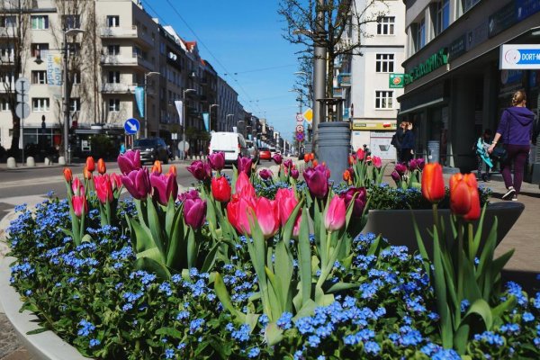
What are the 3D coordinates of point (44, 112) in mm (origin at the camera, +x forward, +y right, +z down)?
(53125, -23166, -6890)

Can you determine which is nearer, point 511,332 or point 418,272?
point 511,332

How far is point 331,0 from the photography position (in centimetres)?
1155

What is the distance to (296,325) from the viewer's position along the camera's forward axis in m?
1.69

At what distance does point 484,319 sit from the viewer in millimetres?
1659

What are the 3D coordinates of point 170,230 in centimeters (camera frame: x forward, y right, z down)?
(258, -50, 25)

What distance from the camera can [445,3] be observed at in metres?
22.0

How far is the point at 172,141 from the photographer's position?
70562 millimetres

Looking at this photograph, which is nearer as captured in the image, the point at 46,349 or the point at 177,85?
the point at 46,349

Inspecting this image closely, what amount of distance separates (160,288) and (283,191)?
0.69 m

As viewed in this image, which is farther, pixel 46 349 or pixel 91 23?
pixel 91 23

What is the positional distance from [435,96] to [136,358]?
22.7 metres

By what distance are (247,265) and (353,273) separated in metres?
0.57

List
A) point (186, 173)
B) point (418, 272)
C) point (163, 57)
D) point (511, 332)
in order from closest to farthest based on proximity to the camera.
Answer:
point (511, 332) < point (418, 272) < point (186, 173) < point (163, 57)

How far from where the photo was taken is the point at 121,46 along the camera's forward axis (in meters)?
54.2

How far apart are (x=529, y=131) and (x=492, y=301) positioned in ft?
24.8

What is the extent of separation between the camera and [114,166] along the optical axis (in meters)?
31.3

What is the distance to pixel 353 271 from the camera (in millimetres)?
2469

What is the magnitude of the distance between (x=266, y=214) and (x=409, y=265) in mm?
1035

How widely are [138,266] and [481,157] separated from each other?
14491mm

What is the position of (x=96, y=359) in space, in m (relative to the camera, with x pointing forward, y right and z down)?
(2.06, -0.69, 0.72)

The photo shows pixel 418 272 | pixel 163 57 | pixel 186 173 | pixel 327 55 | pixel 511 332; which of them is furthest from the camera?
pixel 163 57

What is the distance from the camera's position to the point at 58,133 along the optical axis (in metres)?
52.3
